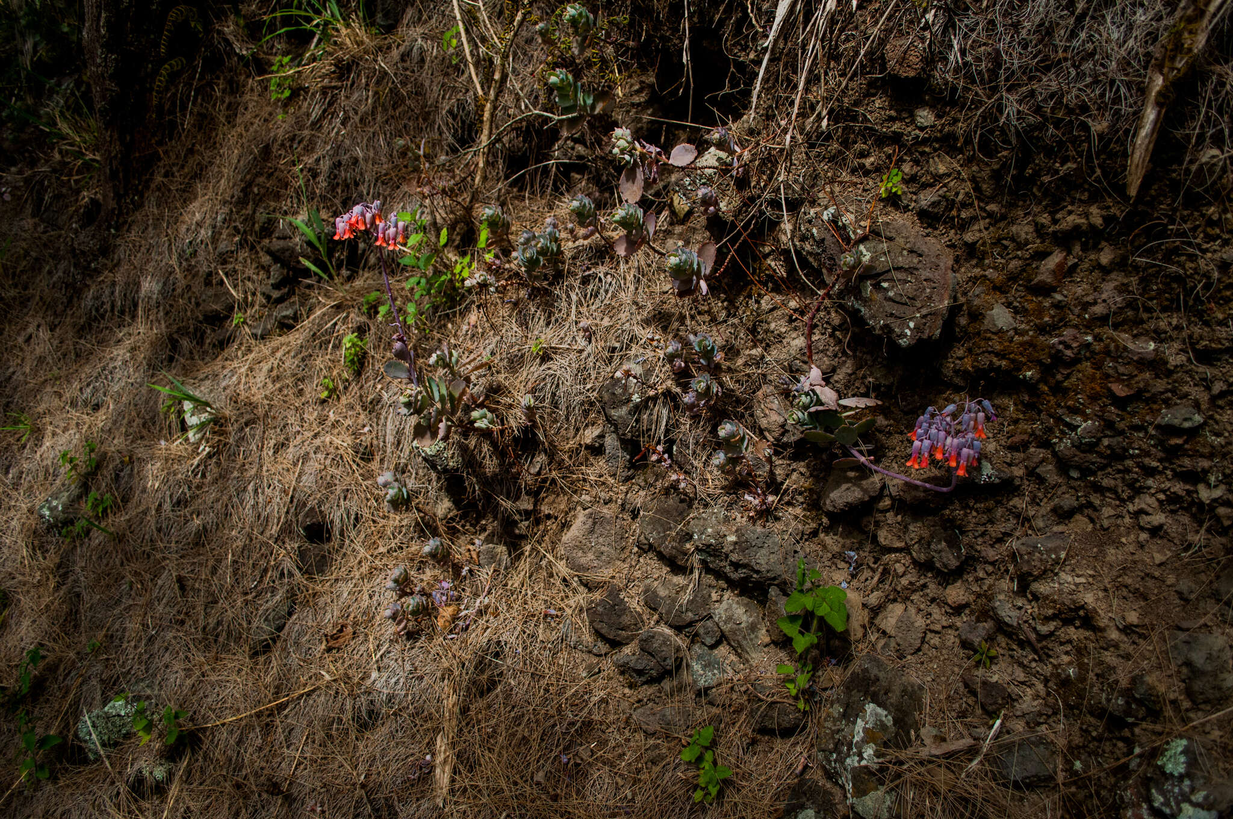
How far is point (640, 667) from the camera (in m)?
0.748
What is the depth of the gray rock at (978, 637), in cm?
63.2
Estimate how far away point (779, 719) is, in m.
0.685
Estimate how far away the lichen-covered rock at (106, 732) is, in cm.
92.6
